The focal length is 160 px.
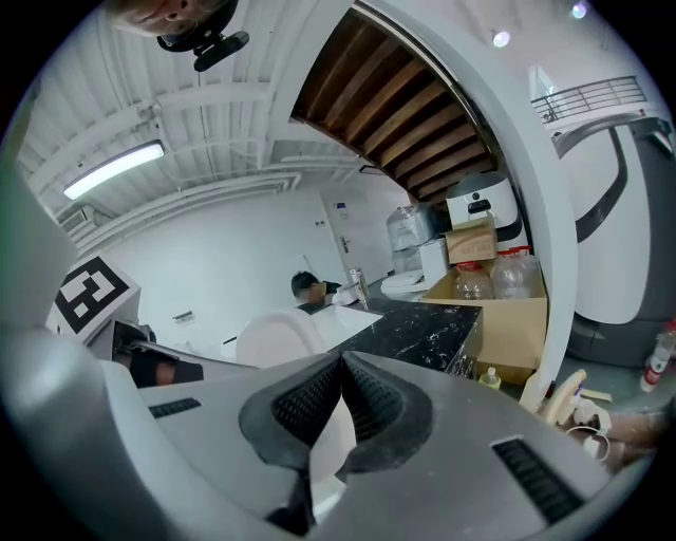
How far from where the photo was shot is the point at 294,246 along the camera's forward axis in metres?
2.602

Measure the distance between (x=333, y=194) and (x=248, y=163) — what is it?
65.58 inches

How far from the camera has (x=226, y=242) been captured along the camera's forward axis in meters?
2.096

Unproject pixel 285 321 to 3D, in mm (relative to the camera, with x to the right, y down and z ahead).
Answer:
(-56, 49, 153)

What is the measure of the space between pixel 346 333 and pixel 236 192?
8.541 feet

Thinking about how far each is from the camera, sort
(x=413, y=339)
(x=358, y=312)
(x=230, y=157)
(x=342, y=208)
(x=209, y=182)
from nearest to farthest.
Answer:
(x=413, y=339), (x=358, y=312), (x=230, y=157), (x=209, y=182), (x=342, y=208)

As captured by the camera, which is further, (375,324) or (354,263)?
(354,263)

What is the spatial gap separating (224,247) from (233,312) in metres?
0.974

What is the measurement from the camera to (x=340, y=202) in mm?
3128

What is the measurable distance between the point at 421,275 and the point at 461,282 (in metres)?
0.422

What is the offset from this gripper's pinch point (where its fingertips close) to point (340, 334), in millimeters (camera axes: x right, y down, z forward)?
(4, 243, 644)

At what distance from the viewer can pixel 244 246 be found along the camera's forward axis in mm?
2226

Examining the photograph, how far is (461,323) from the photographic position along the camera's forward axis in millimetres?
342

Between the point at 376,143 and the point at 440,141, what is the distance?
0.757m

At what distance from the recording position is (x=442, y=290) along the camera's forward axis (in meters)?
0.871

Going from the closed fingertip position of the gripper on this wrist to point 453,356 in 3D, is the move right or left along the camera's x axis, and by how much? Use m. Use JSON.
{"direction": "right", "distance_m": 0.230}

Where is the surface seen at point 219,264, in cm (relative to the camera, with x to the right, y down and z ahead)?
(-180.2, -13.3, 203.0)

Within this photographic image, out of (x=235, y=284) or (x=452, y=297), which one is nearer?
(x=452, y=297)

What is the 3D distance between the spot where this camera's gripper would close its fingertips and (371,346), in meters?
0.337

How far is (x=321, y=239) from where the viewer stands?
2.855 meters

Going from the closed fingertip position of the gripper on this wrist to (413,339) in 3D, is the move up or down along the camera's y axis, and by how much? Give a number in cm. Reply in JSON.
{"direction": "down", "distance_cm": 11.2}

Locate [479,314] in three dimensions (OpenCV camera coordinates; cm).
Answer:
(36.6, 10.8, 34.1)

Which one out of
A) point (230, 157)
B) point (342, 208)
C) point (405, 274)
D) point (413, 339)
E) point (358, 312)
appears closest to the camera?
point (413, 339)

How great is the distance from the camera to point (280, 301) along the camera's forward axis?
2.422 metres

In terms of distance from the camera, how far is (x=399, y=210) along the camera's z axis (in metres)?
1.574

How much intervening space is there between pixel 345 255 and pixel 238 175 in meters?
2.353

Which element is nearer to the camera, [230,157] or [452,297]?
[452,297]
